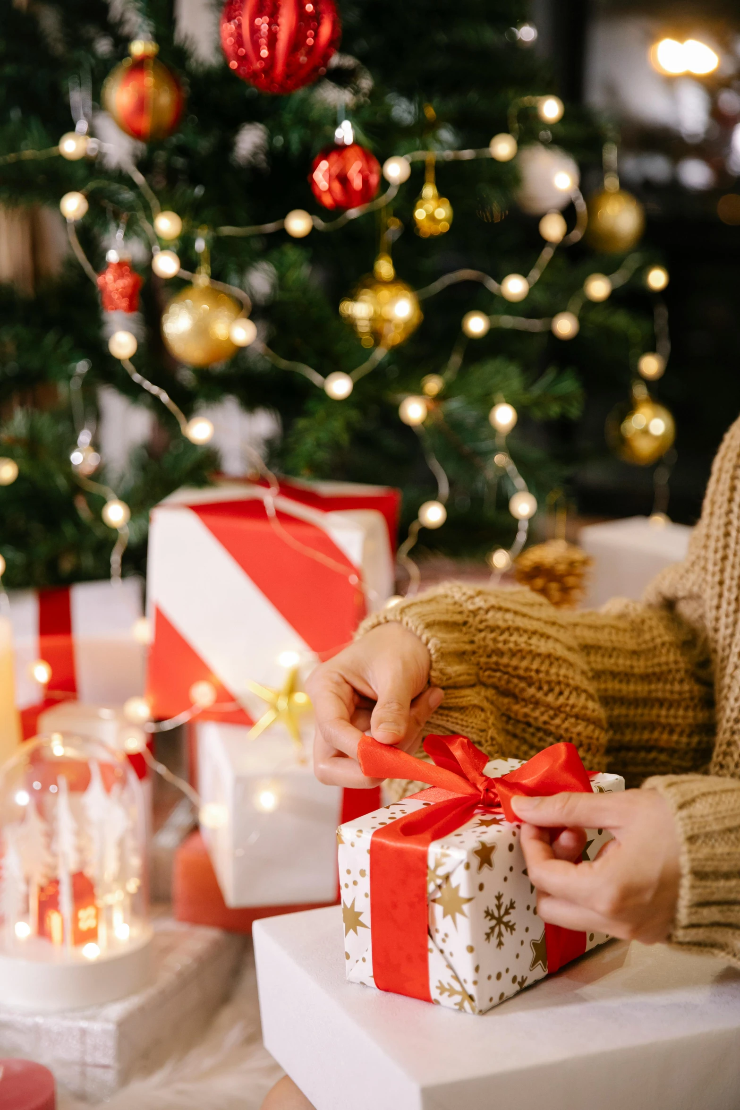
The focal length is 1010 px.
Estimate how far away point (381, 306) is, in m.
1.088
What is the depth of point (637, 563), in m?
1.451
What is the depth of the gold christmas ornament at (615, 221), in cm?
131.7
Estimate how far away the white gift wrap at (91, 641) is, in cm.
121.1
